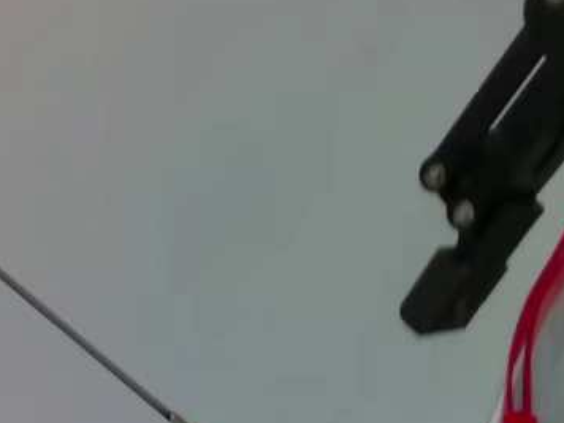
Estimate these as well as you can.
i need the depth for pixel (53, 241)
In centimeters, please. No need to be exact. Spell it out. Thirty-six centimetres.
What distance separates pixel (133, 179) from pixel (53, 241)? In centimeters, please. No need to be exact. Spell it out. Four centimetres.
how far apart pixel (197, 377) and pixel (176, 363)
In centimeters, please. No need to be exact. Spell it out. One centimetre.
